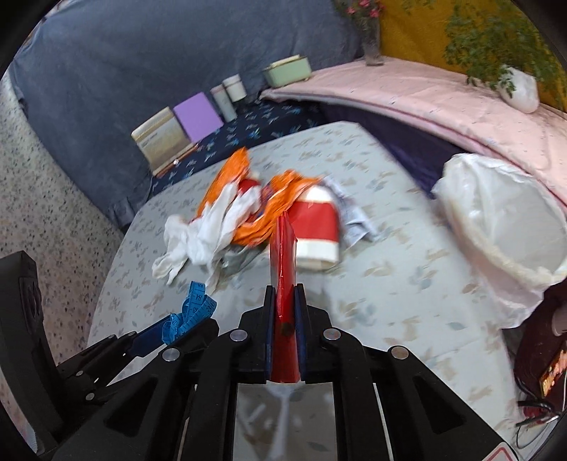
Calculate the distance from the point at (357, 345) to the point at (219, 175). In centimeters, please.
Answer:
32.7
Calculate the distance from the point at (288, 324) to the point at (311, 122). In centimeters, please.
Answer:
85.0
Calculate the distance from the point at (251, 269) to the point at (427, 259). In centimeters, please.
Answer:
21.1
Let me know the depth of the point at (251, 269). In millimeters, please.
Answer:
276
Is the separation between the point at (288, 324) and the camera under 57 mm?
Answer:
No
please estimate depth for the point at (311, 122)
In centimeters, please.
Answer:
78.1
